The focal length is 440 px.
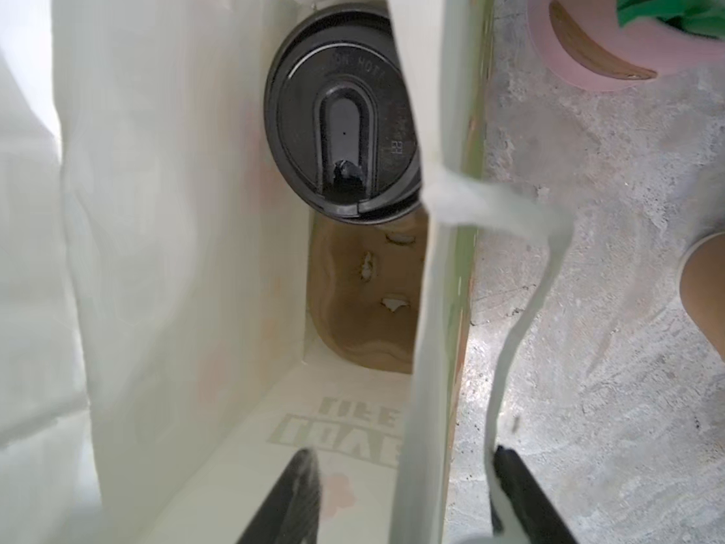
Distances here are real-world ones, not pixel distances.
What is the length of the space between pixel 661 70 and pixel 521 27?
0.118 meters

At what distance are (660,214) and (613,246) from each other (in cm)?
3.6

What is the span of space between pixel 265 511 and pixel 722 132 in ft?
1.075

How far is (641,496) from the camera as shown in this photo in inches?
13.16

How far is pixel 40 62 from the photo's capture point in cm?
12.7

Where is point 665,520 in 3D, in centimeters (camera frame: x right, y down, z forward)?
(23.2, 17.6, 33.5)

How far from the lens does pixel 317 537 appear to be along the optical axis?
0.075 meters

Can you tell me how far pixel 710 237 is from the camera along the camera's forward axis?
0.269 metres

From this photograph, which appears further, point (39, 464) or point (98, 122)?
point (39, 464)

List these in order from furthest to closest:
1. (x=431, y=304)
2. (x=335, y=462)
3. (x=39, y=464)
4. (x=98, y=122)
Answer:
(x=335, y=462) > (x=39, y=464) > (x=98, y=122) > (x=431, y=304)

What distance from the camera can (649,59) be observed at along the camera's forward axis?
16.2cm

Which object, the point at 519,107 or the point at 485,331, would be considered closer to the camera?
the point at 519,107

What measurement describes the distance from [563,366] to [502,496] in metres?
0.262

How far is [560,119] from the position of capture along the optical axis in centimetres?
27.8

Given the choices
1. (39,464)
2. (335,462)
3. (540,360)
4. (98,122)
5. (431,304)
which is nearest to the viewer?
(431,304)

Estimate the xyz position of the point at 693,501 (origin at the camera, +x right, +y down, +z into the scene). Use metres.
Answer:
(0.248, 0.160, 0.325)

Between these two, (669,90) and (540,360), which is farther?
(540,360)

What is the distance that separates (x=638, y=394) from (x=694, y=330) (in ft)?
0.191

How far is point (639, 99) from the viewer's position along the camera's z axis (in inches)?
10.35

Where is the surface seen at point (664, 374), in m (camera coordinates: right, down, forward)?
(0.217, 0.068, 0.306)

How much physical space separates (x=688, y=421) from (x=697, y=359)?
4.6cm

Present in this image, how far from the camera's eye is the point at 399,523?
3.02 inches

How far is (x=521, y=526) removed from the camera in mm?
82
